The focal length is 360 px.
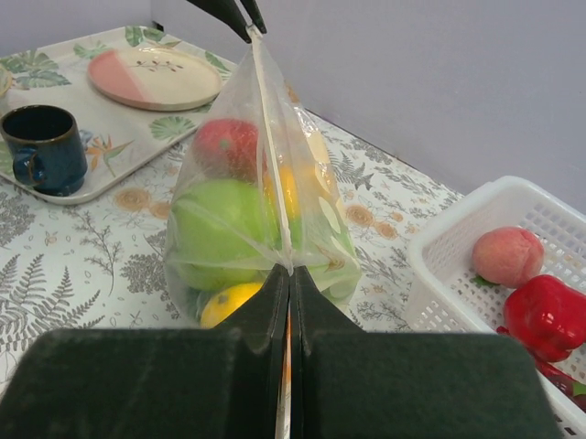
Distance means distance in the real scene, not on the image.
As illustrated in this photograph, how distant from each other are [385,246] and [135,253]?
0.30 meters

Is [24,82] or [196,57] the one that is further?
[196,57]

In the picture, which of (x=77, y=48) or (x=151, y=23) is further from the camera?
(x=151, y=23)

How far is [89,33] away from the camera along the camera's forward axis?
2.256 feet

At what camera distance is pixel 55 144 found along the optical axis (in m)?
0.34

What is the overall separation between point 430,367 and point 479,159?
24.63 inches

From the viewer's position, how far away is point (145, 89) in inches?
22.00

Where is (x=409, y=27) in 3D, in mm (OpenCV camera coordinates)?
(173, -292, 531)

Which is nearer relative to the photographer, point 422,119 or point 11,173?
point 11,173

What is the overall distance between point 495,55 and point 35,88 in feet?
2.15

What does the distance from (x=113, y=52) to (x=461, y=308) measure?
0.66m

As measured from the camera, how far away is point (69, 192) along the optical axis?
1.295 feet

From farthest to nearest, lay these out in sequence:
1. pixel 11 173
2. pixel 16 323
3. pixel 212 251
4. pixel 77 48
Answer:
pixel 77 48 > pixel 11 173 > pixel 16 323 > pixel 212 251

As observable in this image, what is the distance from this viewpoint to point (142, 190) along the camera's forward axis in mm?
435

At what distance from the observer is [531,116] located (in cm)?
50.6

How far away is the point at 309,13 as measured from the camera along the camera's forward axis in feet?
1.97

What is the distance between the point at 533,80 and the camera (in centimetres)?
48.3

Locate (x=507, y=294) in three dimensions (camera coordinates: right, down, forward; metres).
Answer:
(0.266, 0.089, 0.442)

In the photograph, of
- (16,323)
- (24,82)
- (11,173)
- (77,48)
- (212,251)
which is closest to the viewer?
(212,251)

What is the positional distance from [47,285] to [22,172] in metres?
0.11

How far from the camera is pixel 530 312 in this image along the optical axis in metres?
0.36

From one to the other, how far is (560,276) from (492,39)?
0.32 meters

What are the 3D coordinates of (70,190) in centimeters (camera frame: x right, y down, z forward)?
(-24.6, -3.6, 39.4)
